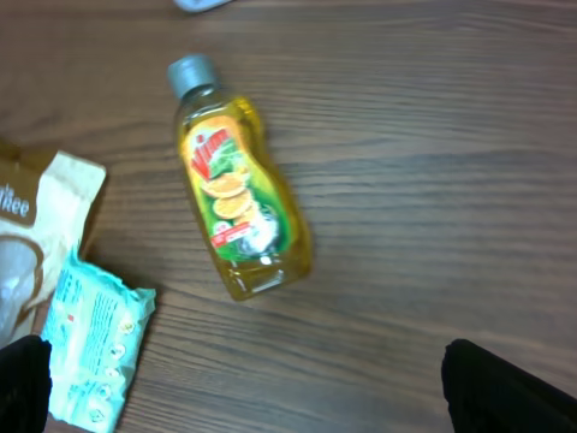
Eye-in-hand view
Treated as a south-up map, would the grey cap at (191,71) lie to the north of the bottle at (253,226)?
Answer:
no
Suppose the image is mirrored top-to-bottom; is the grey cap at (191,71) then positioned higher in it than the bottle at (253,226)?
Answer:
no
